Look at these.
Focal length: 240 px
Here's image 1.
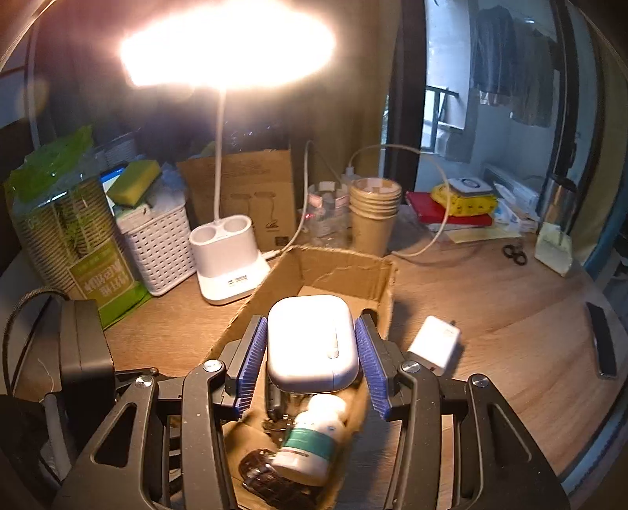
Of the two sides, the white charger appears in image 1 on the right.
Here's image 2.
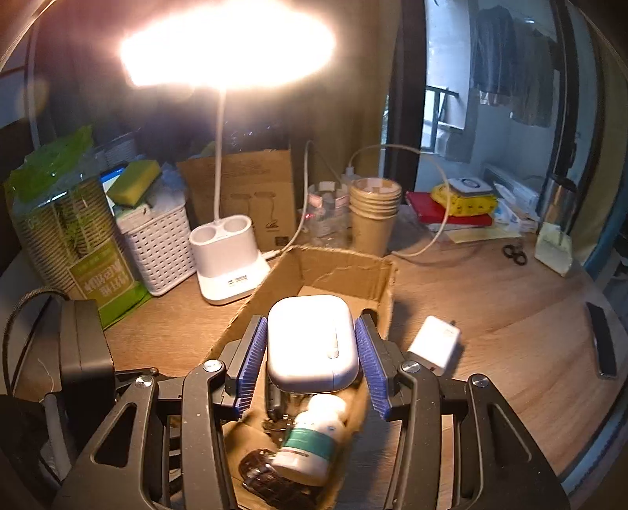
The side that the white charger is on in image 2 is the right.
